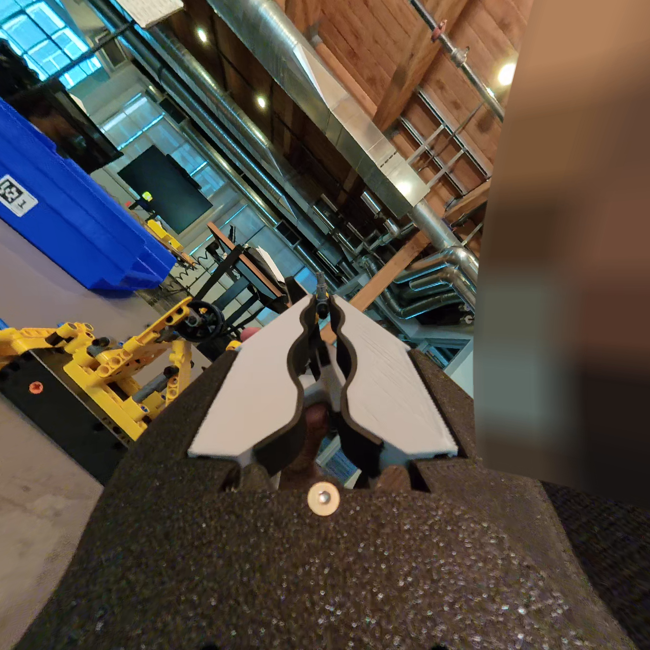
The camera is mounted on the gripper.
How far is the spot at pixel (373, 124) located from the spot at pixel (127, 258)? In inches, please.
approximately 112.8 inches
Seen from the camera, which is farther off, the spot at pixel (127, 258) or the spot at pixel (260, 356)?
the spot at pixel (127, 258)
Which is nearer to the camera, would you say: the spot at pixel (373, 124) or the spot at pixel (164, 405)?
the spot at pixel (164, 405)
Distance of the spot at pixel (260, 356) relative to the spot at pixel (313, 386)? In inches, please.
approximately 3.5 inches
What depth would a depth sensor at the camera report for the spot at pixel (402, 306)? In inches, please.
approximately 169.3 inches
Check whether the spot at pixel (348, 4) lies at a greater depth than the spot at pixel (313, 386).
yes
